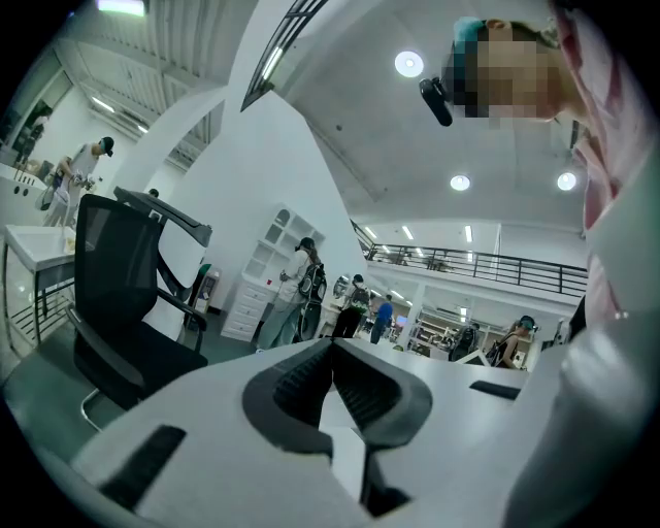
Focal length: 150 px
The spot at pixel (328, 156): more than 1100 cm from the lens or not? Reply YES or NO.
NO

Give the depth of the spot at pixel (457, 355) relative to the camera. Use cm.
235 cm

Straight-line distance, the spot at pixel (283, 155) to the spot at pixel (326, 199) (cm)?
107 cm

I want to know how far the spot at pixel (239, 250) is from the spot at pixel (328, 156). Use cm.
573 cm

